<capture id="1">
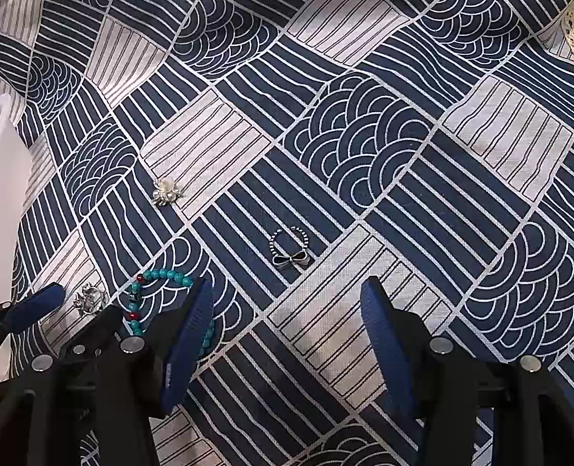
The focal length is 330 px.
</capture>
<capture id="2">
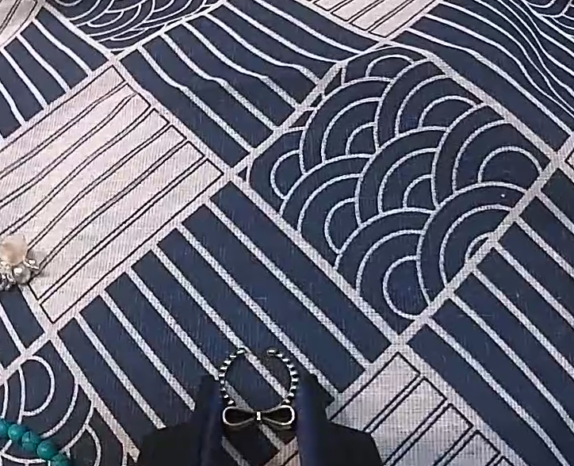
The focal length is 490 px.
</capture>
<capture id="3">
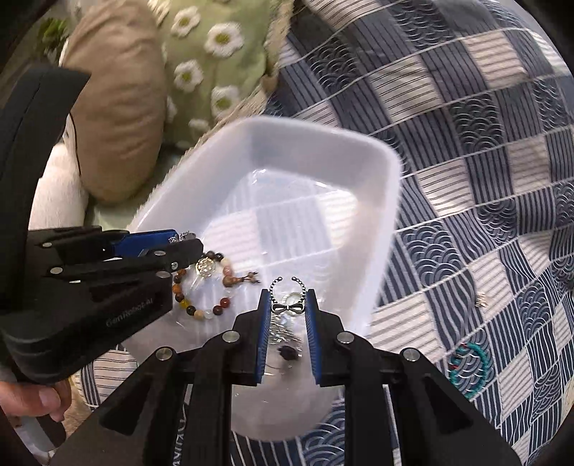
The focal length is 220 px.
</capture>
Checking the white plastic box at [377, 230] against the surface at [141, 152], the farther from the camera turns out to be the surface at [141, 152].
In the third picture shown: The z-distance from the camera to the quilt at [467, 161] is 8.1 in.
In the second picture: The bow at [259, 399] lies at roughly 5.0 in from the camera.
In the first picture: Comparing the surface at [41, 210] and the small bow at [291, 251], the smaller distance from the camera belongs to the small bow at [291, 251].
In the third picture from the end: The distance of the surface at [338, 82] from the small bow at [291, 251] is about 4.5 in.
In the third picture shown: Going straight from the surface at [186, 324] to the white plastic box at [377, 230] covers 7.7 in.
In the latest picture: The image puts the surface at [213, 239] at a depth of 9.5 in.
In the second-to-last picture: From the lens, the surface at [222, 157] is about 6.2 in away.
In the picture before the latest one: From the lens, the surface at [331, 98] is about 6.3 in away.
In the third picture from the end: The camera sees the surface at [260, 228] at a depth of 7.4 in.
